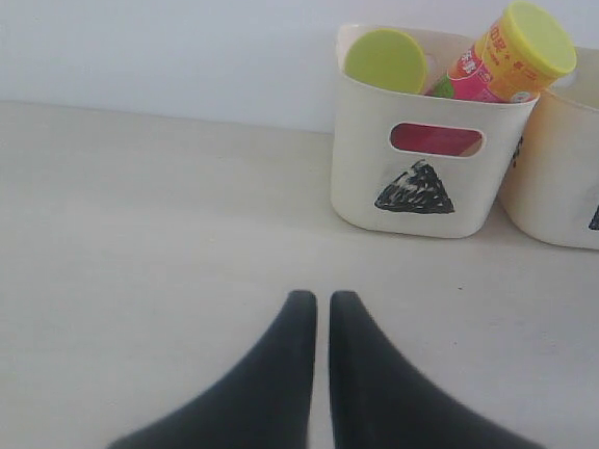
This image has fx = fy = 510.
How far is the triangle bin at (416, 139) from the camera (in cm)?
46.7
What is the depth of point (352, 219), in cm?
48.9
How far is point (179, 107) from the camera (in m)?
0.66
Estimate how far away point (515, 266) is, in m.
0.47
